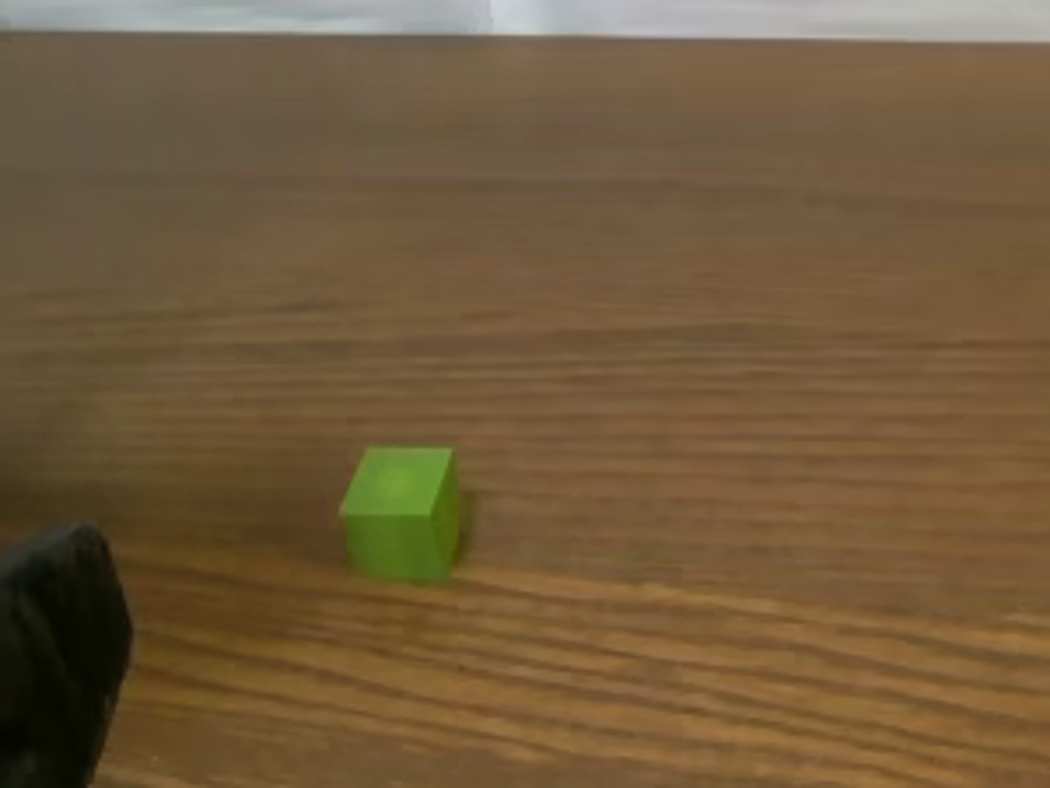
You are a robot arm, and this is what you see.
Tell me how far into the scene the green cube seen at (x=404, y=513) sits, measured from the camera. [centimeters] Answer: 32 centimeters
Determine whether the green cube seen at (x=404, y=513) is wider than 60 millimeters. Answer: no
